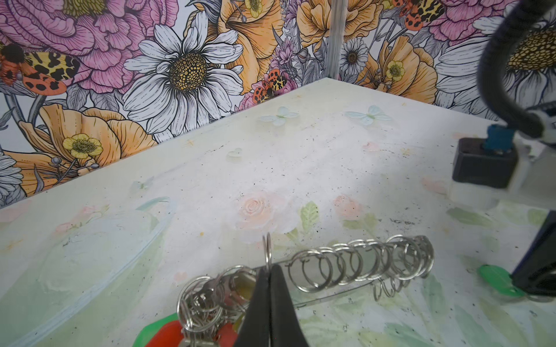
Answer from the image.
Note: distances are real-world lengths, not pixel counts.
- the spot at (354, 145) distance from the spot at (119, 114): 0.544 metres.
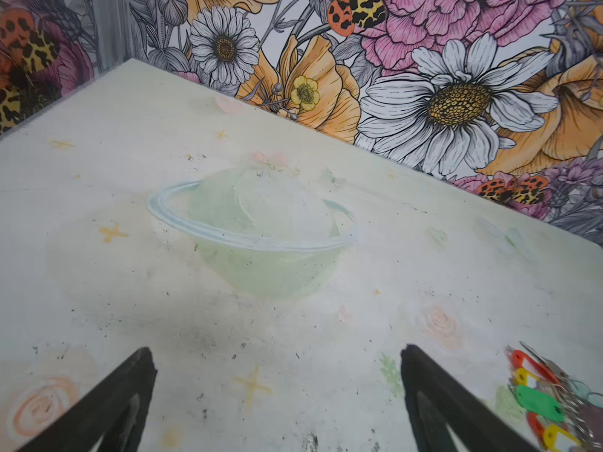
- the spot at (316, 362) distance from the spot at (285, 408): 0.045 metres.
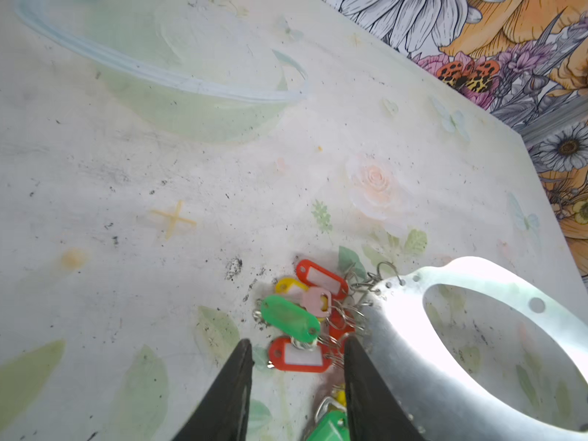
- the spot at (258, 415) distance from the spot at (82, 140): 0.227 metres.
